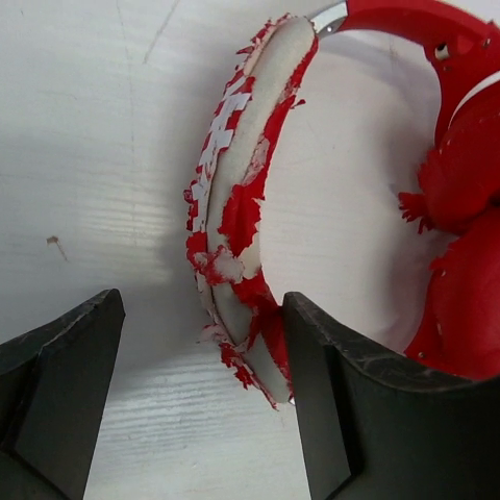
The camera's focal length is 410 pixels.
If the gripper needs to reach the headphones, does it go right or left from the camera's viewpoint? Right
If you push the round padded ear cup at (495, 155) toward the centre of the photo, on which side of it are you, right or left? Right
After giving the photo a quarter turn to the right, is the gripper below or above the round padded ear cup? Above
